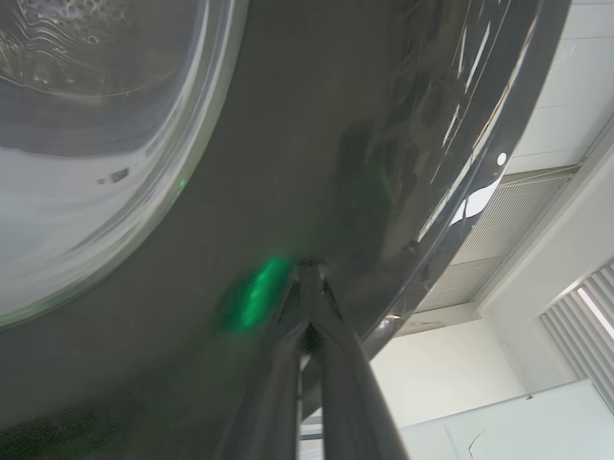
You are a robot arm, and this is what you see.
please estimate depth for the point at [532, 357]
roughly 206.4 cm
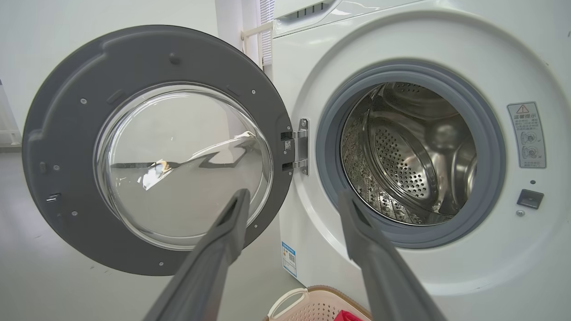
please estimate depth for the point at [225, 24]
roughly 101.4 cm
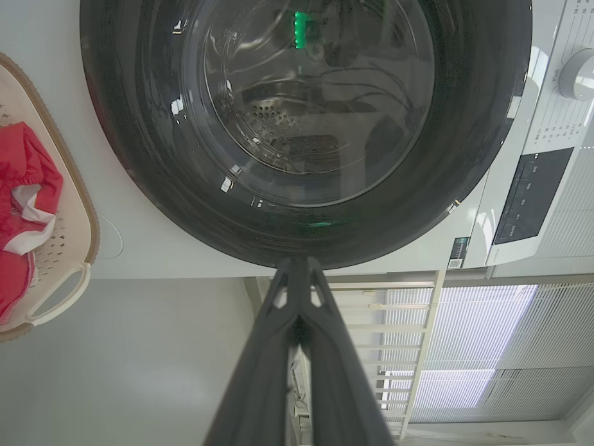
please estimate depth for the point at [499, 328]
roughly 179.4 cm
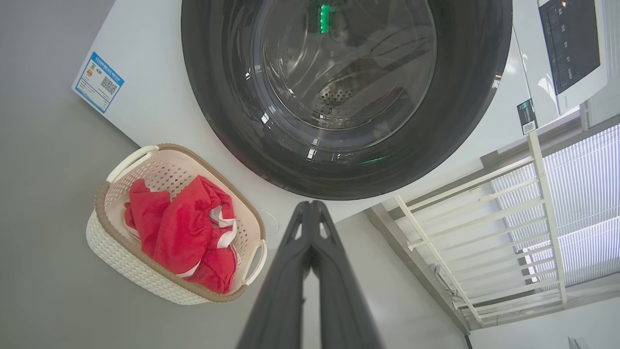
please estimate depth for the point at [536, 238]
roughly 151.5 cm
